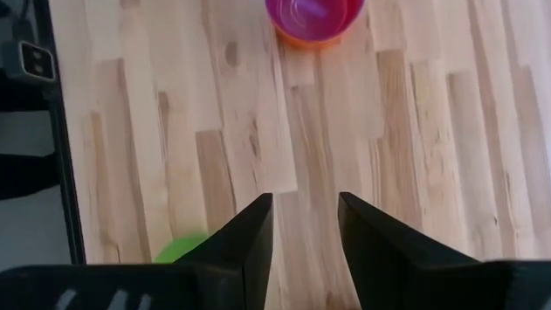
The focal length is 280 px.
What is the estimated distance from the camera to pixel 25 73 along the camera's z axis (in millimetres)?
366

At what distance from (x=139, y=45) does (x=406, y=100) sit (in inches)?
15.33

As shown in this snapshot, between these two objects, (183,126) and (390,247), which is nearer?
(390,247)

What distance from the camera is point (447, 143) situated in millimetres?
390

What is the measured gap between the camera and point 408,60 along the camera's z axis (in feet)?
1.29

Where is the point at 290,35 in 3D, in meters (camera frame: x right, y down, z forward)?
(0.020, -0.159, 0.375)

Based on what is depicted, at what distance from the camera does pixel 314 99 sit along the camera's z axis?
1.308 ft

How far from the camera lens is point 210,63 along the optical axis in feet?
1.33

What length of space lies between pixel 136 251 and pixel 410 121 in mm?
430

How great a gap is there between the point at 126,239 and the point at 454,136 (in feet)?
1.60

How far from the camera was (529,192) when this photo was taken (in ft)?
1.26

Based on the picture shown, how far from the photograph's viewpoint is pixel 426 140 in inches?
15.42

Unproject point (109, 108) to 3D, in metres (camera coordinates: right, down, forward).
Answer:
(-0.239, -0.067, 0.409)

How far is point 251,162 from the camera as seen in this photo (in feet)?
1.31

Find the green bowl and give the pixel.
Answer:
[181, 247]

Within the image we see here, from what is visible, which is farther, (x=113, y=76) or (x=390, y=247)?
(x=113, y=76)

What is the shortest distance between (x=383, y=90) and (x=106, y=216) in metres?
0.43
